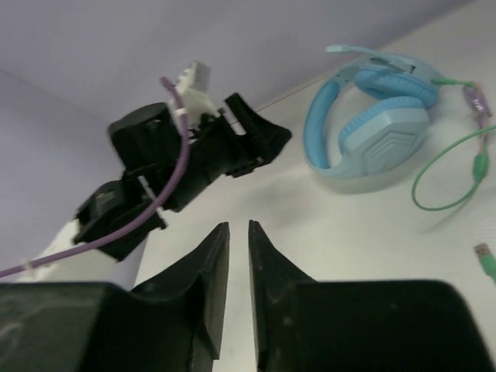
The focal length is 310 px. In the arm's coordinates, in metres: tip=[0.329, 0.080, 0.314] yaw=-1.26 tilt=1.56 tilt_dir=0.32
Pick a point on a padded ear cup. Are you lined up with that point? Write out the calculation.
Padded ear cup: pixel (381, 83)
Where the gripper would land if lowered vertically: (440, 330)
Gap right in the picture ≈ 0.061 m, after correcting for the viewing angle (in raw pixels, the point is left of the landing spot)
Gap up in the picture ≈ 0.266 m
Picture right, in the arm's axes = (cos(yaw), sin(yaw)) = (cos(-1.26), sin(-1.26)) = (0.306, -0.952)
Picture up, in the arm's axes = (-sin(yaw), cos(yaw)) = (0.952, 0.306)
Move = gap right × picture right + gap up × picture up = 0.061 × (0.306, -0.952) + 0.266 × (0.952, 0.306) = (0.272, 0.023) m
Goal = tip + move = (0.329, 0.080) + (0.272, 0.023) = (0.601, 0.103) m
Length of the move = √(0.272² + 0.023²) = 0.273 m
Lined up (within 0.02 m)? 0.273 ≥ 0.02, so no
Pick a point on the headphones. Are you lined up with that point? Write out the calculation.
Headphones: pixel (386, 133)
Where the gripper would land if lowered vertically: (440, 330)
Gap right in the picture ≈ 0.044 m, after correcting for the viewing angle (in raw pixels, the point is left of the landing spot)
Gap up in the picture ≈ 0.185 m
Picture right, in the arm's axes = (cos(yaw), sin(yaw)) = (cos(-1.26), sin(-1.26)) = (0.306, -0.952)
Picture up, in the arm's axes = (-sin(yaw), cos(yaw)) = (0.952, 0.306)
Move = gap right × picture right + gap up × picture up = 0.044 × (0.306, -0.952) + 0.185 × (0.952, 0.306) = (0.190, 0.015) m
Goal = tip + move = (0.329, 0.080) + (0.190, 0.015) = (0.519, 0.095) m
Length of the move = √(0.190² + 0.015²) = 0.191 m
Lined up (within 0.02 m)? 0.191 ≥ 0.02, so no
